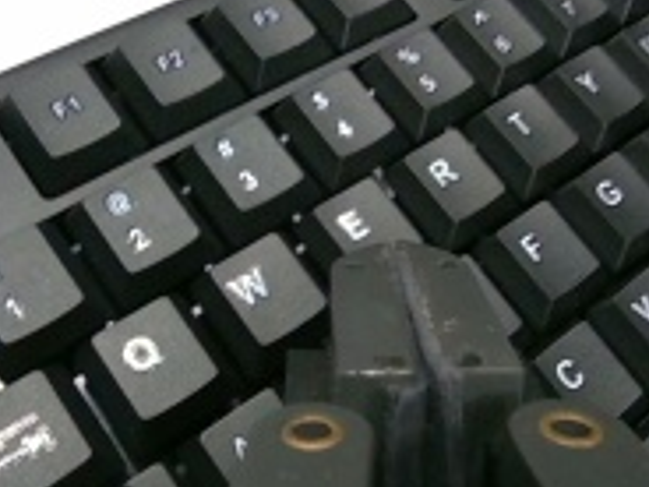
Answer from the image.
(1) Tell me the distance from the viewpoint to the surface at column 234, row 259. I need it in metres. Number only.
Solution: 0.113
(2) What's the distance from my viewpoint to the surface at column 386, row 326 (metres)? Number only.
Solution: 0.083
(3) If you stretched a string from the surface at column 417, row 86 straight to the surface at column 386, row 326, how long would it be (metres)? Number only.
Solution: 0.062
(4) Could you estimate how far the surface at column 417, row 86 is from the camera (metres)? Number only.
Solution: 0.132
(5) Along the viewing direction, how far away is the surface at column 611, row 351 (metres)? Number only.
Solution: 0.120
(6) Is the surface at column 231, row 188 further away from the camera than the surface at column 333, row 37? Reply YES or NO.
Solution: NO
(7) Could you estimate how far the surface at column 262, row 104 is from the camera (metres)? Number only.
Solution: 0.127
